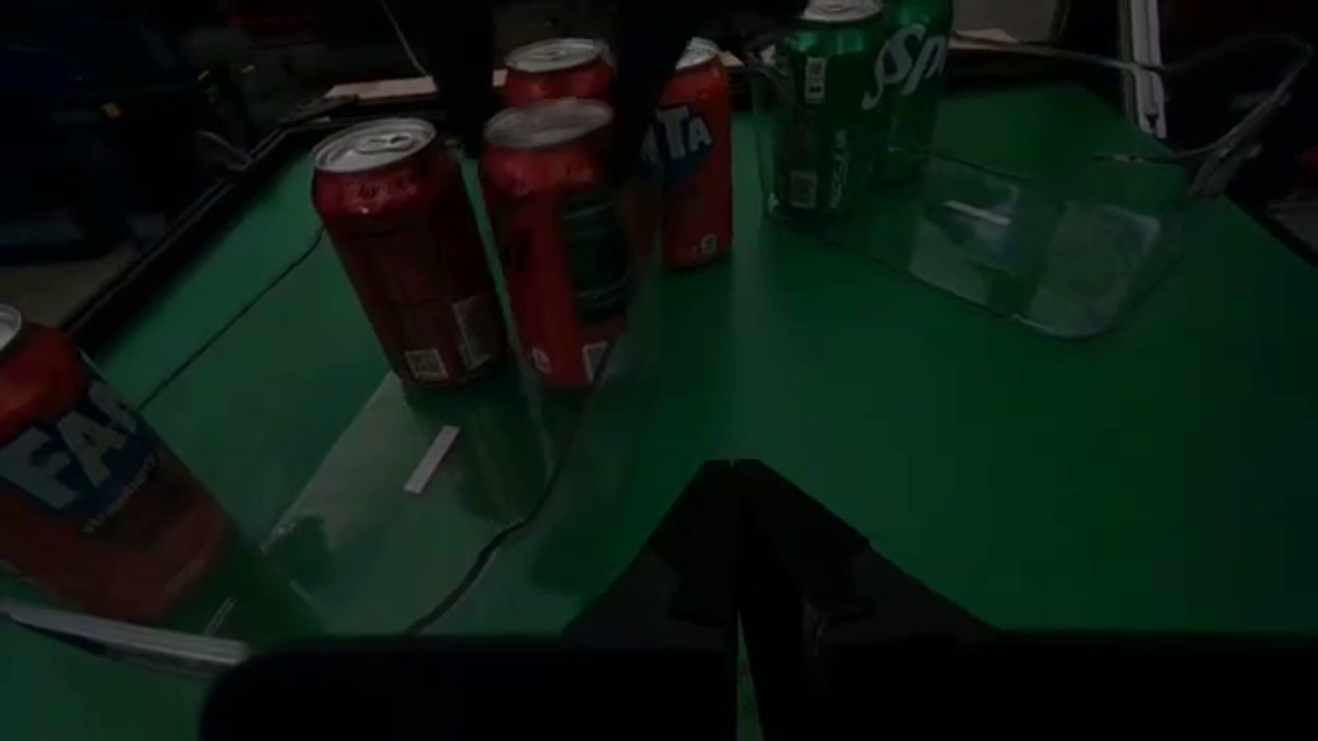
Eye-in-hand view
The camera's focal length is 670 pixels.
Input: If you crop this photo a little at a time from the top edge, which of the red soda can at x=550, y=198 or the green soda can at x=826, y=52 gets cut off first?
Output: The green soda can
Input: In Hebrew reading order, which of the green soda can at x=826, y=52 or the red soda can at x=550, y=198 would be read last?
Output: The red soda can
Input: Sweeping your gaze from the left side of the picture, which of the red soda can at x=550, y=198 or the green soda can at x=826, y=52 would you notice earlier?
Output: The red soda can
